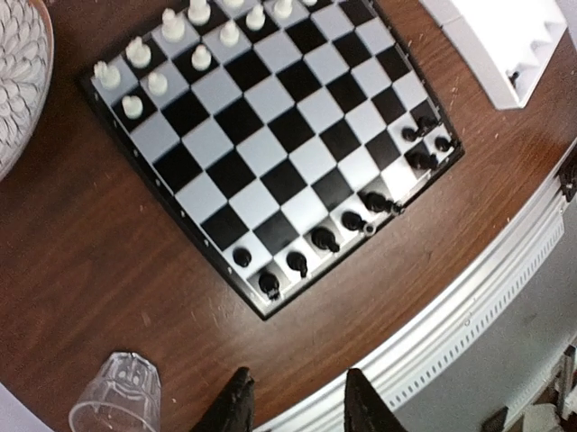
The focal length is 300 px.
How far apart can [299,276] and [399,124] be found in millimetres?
174

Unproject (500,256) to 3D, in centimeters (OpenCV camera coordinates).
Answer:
(29.1, 4.4, 36.5)

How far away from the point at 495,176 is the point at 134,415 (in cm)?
47.2

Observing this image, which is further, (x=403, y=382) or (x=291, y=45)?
(x=403, y=382)

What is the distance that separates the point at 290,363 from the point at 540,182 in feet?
1.477

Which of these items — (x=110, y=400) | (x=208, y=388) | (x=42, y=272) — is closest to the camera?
(x=110, y=400)

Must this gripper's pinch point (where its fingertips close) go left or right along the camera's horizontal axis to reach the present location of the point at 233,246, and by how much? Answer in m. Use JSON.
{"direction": "left", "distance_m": 0.055}

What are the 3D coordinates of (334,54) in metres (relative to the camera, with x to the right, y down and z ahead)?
(0.034, -0.154, 0.243)

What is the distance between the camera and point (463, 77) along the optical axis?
0.299 metres

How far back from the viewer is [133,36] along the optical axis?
7.90 inches

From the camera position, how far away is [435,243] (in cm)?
32.8

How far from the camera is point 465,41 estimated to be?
10.47 inches

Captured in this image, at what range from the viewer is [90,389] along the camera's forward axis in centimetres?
19.6

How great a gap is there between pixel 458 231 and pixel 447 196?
0.160 feet

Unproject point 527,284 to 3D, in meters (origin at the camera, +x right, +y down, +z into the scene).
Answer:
(0.381, 0.099, 0.395)

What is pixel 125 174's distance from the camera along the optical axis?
0.235 m

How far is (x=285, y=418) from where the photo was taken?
325mm

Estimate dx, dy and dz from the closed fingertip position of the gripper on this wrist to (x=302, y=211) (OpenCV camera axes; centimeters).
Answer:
(0.4, -6.5, 17.1)

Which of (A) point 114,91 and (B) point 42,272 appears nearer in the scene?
(A) point 114,91

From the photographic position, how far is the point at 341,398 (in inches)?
13.30

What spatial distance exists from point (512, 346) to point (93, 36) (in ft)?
2.389

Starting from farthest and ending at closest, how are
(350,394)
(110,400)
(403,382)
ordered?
(403,382), (110,400), (350,394)

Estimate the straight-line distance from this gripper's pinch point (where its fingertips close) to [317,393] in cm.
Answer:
28.1

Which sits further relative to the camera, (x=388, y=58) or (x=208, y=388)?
(x=208, y=388)

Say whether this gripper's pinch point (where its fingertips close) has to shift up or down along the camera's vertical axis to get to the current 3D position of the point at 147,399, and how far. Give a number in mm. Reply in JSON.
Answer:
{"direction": "down", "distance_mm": 105}

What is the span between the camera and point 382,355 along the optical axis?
0.340 m

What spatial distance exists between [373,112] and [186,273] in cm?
22.8
